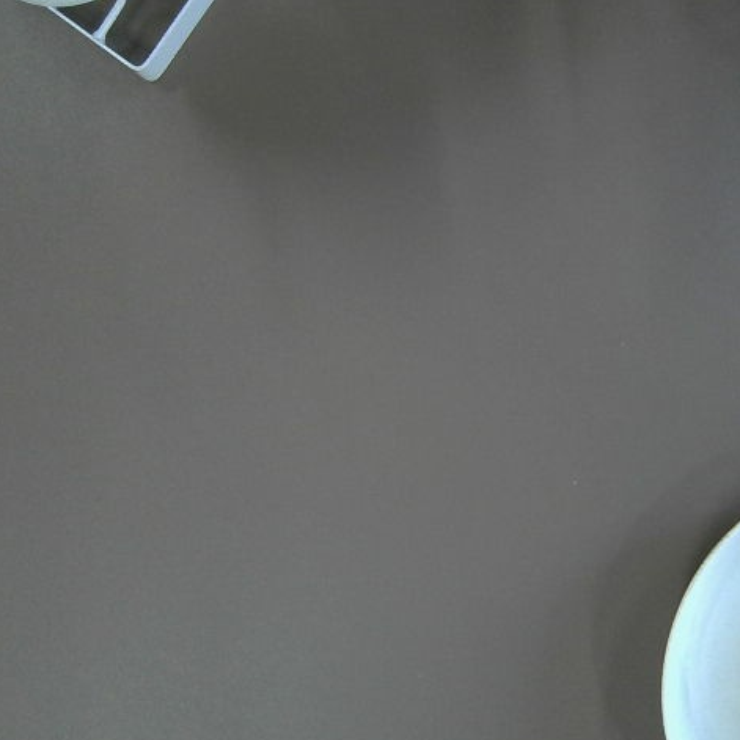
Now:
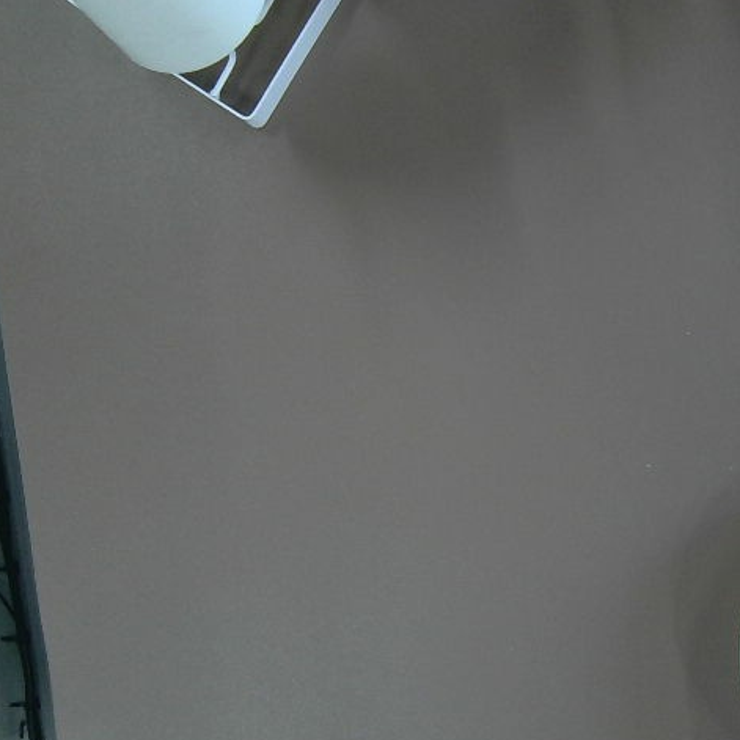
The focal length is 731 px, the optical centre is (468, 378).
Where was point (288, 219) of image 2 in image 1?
[183, 189]
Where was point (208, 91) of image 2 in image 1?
[91, 33]
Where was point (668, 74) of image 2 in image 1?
[616, 63]
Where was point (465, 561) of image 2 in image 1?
[374, 581]
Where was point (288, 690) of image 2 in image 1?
[167, 721]
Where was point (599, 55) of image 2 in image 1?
[543, 35]
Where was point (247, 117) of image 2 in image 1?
[138, 66]
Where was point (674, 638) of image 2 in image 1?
[592, 663]
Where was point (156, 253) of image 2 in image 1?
[21, 219]
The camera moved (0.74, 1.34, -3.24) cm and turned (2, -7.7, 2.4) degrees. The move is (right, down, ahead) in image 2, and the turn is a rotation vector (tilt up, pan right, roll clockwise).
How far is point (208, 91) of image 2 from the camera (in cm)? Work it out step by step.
In image 1: (91, 33)
Lens distortion: small
With the camera's turn undone = (91, 33) rotated by (-2, 7.7, -2.4) degrees = (200, 95)
Parallax in x = 200 - 208 = -8 px, too small to triangulate
Depth by eye ≈ 37.3 cm
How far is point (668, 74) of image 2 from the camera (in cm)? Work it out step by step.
In image 1: (616, 63)
Lens distortion: small
With the camera's turn undone = (616, 63) rotated by (-2, 7.7, -2.4) degrees = (705, 74)
Parallax in x = 705 - 668 = 37 px
Pixels from centre = 705 - 468 = 237 px
Depth = (focal length × move right - pixels from centre × move ahead) / parallax = (731 × 0.74 - 237 × (-3.24)) / 37 = (540.94 - (-767.88)) / 37 = 1308.82 / 37 = 35.4 cm
